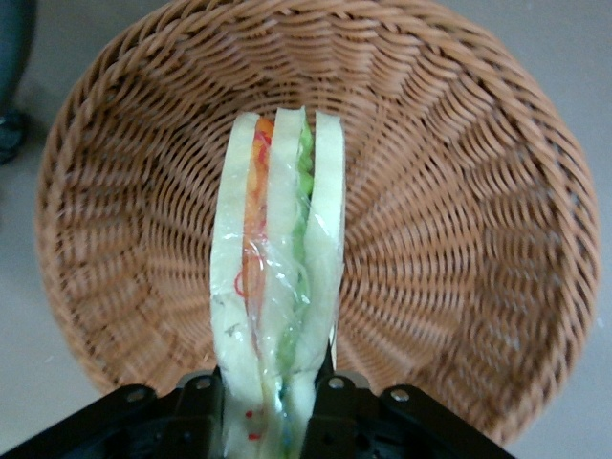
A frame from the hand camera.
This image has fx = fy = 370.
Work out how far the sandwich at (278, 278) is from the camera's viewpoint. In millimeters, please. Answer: 131mm
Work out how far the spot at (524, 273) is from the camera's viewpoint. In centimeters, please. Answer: 19.1cm
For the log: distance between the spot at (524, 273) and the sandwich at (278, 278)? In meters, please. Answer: 0.137m
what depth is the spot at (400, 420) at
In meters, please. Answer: 0.101m
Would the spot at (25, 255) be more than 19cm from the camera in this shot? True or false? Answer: true
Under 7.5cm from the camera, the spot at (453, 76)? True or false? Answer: false
